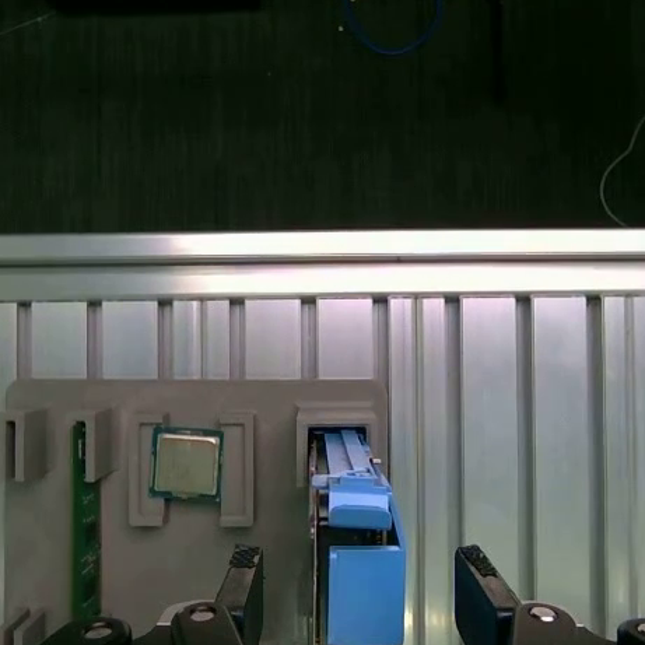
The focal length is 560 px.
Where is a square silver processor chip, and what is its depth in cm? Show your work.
Position in the image: (186, 463)
Edge pixels: (150, 462), (221, 466)
Size in pixels = sqrt((221 - 150)^2 + (466 - 462)^2) = 71 px
Real size: about 3.7 cm
Depth = focal length * real size / size in pixels = 560 * 3.7 / 71 = 29.2 cm
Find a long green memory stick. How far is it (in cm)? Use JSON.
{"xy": [88, 523], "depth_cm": 28.1}
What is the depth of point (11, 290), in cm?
30.4
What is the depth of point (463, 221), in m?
1.11
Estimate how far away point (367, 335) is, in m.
0.30
